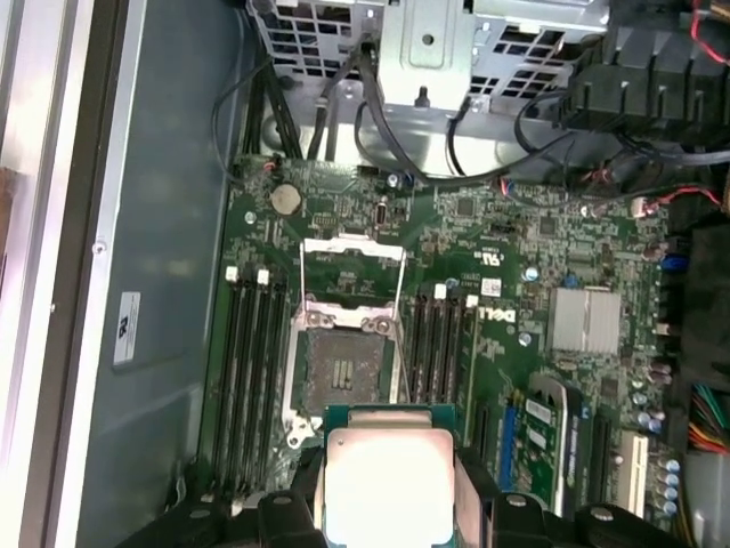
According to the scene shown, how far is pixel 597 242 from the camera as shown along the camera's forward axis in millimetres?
312

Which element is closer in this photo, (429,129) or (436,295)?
(436,295)

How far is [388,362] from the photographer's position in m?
0.304

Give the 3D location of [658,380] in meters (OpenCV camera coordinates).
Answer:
(0.200, 0.069, 0.303)

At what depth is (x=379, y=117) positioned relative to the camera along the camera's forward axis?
247 mm

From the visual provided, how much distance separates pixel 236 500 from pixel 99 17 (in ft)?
0.896

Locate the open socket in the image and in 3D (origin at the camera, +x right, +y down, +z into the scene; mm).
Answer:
(343,365), at (-13, 58, 303)

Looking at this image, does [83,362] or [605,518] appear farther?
[83,362]

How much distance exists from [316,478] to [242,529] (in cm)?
3.0

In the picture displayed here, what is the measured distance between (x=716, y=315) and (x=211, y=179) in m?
0.309

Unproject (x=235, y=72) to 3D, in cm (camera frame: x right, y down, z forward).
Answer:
(-8.5, -13.8, 30.1)

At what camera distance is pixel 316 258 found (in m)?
0.309

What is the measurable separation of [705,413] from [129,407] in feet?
1.065

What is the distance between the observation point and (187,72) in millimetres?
222

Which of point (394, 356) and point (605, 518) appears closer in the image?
point (605, 518)

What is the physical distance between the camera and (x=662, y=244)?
30.4 centimetres

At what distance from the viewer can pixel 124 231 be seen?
0.587ft

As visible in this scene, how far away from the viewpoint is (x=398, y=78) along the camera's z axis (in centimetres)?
23.3
